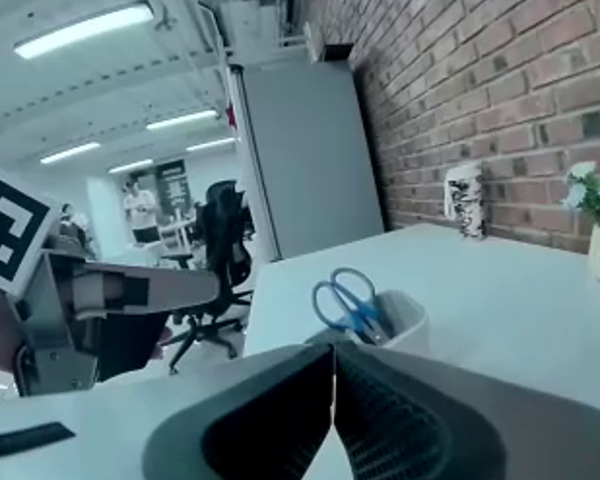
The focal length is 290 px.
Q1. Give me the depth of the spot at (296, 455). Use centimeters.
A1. 9.2 centimeters

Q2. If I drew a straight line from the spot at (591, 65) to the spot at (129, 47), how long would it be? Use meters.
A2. 3.817 meters

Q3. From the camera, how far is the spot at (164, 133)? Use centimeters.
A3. 355.4 centimeters

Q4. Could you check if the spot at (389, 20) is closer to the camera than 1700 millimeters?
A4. yes

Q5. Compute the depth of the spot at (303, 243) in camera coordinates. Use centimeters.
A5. 124.3 centimeters

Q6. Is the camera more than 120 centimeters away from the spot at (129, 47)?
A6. yes

